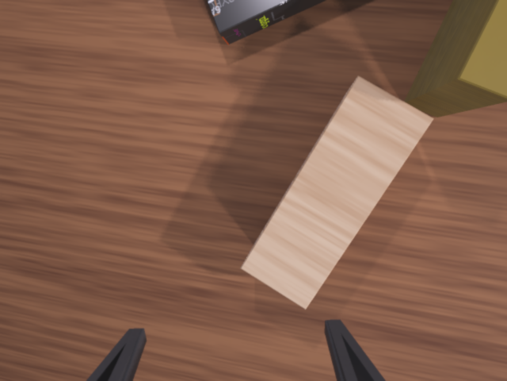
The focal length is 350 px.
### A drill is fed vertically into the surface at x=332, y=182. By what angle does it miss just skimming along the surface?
90 degrees

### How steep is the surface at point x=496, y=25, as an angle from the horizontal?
0 degrees

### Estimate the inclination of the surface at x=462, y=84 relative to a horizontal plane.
89 degrees

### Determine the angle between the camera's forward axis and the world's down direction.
11 degrees

